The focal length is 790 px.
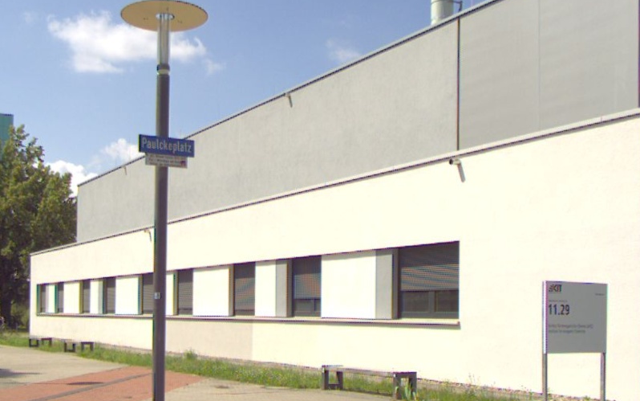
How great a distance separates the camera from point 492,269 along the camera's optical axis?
15246 mm

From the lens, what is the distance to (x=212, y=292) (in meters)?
24.3

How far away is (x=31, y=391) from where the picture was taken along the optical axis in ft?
42.1

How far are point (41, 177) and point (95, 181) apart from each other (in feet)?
78.2

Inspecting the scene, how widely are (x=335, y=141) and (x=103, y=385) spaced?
11.1 m

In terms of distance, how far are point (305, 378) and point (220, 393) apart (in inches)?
121

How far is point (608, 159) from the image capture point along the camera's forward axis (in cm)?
1356

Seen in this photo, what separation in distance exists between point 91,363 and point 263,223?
238 inches

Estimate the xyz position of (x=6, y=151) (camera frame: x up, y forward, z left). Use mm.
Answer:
(3850, 59882, 24536)

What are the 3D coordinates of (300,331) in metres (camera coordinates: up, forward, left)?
(-3.19, 20.07, 0.50)

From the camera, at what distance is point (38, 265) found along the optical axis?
40.4 meters

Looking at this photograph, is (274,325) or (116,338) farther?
(116,338)

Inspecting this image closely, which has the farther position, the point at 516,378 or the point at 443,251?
the point at 443,251

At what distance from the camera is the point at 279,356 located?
20.8m

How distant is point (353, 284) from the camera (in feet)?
61.3

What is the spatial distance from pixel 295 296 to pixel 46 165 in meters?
49.0

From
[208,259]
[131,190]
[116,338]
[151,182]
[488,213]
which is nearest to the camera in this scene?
[151,182]

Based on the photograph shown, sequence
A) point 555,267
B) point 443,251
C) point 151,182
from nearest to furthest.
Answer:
point 151,182 → point 555,267 → point 443,251

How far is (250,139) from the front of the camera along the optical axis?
2708 cm

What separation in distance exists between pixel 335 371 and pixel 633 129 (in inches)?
259

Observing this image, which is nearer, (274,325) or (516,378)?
(516,378)

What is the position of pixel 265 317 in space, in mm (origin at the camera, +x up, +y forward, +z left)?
(-3064, 21472, 1487)

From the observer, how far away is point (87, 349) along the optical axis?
1039 inches
